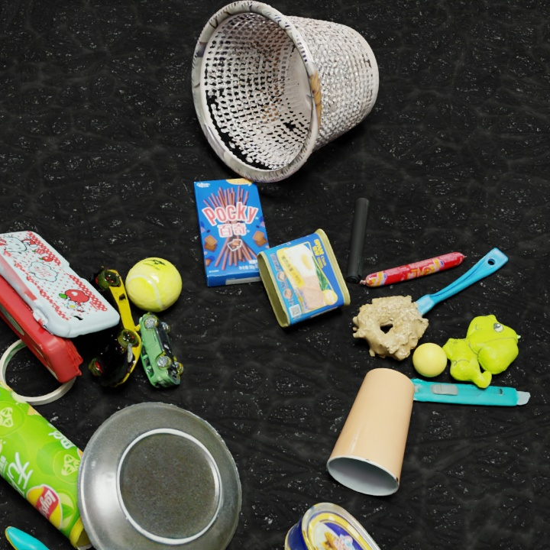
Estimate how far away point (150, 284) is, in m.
0.809
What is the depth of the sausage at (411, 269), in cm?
92.0
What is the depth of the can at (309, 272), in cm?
85.9
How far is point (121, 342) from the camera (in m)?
0.787
